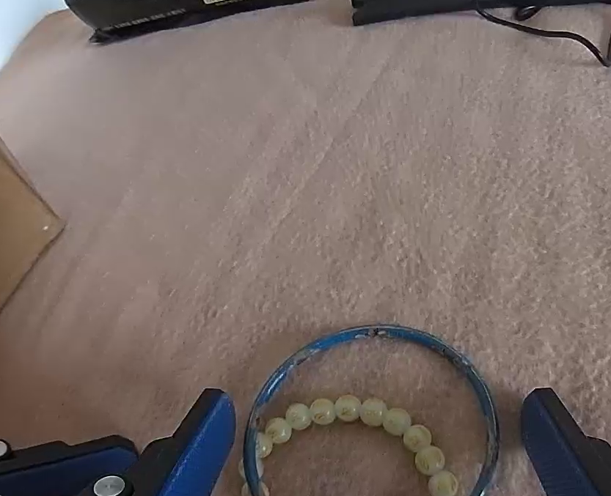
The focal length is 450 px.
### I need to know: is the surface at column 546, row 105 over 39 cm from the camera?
no

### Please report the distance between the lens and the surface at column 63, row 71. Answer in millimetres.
roughly 370 mm

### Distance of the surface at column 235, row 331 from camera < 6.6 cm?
no

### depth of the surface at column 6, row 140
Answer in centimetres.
roughly 32.4 cm

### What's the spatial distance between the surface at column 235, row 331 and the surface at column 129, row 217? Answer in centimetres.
roughly 9.0 cm

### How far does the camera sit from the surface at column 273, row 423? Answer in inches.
roughly 4.8 in

